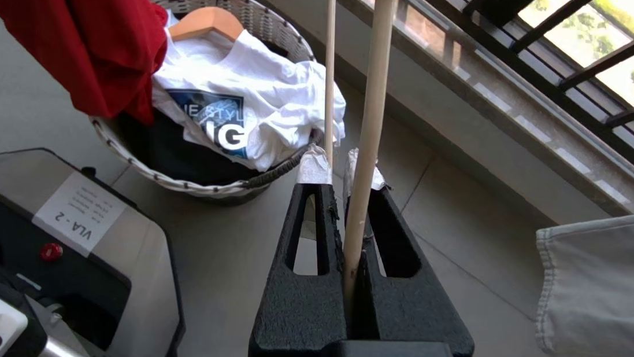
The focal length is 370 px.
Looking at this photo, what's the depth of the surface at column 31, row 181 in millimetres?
about 565 mm
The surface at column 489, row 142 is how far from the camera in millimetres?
about 922 mm
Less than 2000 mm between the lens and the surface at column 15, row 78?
yes
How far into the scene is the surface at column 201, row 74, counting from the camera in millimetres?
about 581 mm
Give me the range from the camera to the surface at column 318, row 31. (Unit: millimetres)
about 955 mm
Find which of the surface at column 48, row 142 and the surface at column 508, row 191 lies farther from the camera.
the surface at column 508, row 191
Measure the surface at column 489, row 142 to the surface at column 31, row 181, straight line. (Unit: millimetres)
about 937 mm
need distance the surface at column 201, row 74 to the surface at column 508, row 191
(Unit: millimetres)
about 854 mm
